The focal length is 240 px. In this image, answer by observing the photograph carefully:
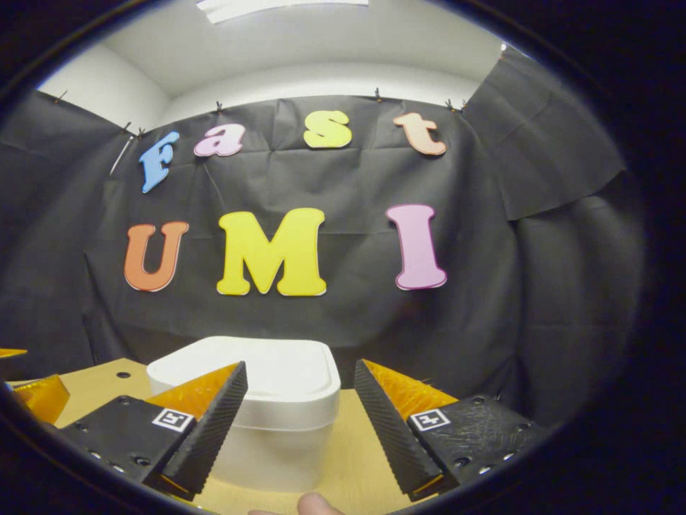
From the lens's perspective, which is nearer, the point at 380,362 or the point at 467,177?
the point at 380,362

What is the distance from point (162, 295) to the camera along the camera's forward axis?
62.4cm

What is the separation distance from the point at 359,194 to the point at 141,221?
0.898 meters

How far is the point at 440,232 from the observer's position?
0.703 metres

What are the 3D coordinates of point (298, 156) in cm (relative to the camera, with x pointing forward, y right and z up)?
(77.9, -15.4, 44.0)

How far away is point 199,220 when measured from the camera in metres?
0.703

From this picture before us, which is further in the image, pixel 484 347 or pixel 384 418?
pixel 484 347

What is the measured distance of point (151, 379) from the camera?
136 millimetres

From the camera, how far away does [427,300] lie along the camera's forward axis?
67.7cm

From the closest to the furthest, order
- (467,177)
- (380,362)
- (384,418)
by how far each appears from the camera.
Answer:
(384,418) < (380,362) < (467,177)

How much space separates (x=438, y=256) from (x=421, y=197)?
0.237 m

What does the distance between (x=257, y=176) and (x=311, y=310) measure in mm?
573

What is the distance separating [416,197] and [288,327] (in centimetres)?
64.7

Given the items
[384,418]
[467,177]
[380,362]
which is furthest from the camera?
[467,177]

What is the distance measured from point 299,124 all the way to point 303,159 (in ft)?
0.757

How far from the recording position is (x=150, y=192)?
0.697 meters

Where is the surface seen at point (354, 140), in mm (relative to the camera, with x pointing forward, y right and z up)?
(804, 68, 529)

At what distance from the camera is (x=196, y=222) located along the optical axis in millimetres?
701

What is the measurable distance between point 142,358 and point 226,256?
0.640m

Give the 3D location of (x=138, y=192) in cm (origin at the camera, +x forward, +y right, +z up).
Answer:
(68.5, -91.5, 36.3)

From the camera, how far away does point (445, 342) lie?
66.6 cm

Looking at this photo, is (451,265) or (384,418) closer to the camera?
(384,418)

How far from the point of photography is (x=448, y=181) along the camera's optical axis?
733 mm
